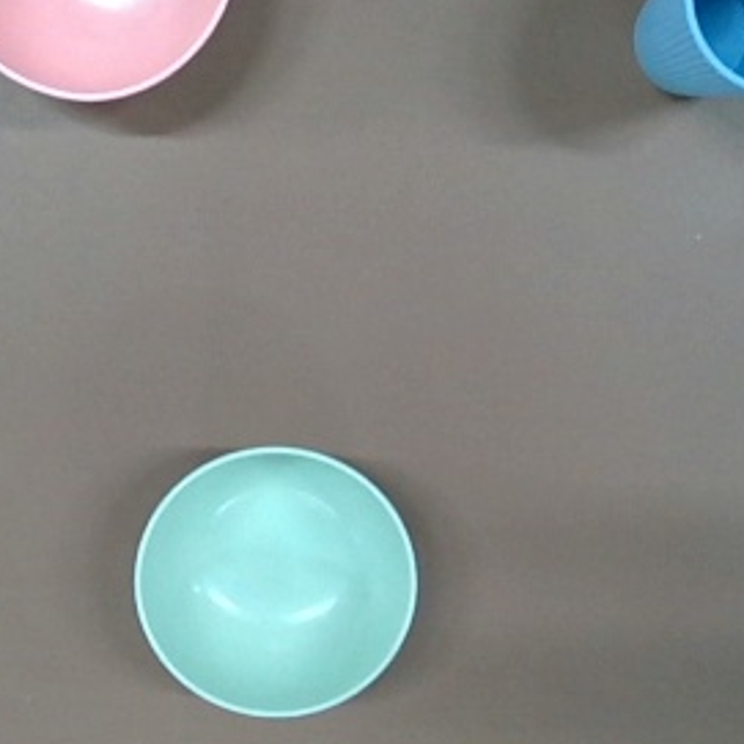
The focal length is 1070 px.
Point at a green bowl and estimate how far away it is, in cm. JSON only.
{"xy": [278, 561], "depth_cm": 54.7}
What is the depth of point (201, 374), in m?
0.539
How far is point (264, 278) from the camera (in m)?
0.530
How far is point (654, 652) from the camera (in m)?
0.556
